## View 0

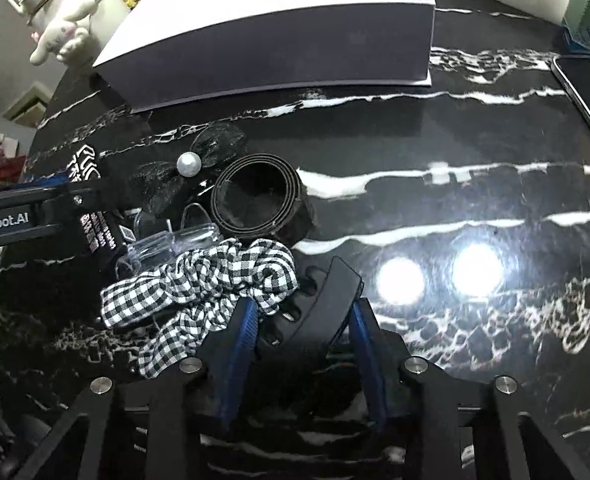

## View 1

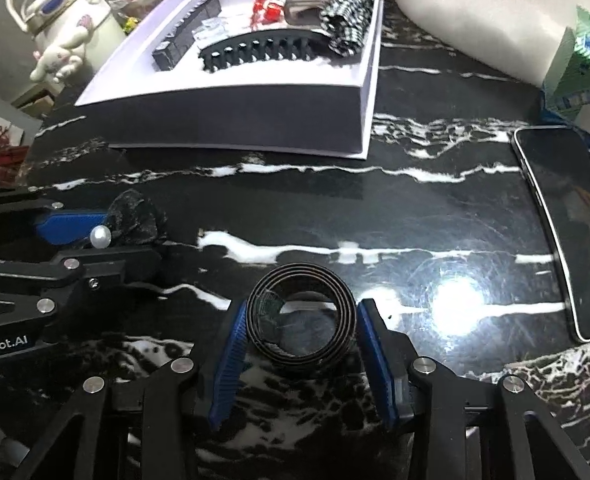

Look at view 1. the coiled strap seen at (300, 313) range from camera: 16 cm
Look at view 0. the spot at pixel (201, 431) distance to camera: 7 cm
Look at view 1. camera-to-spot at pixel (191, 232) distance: 19 cm
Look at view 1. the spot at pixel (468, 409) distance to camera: 6 cm
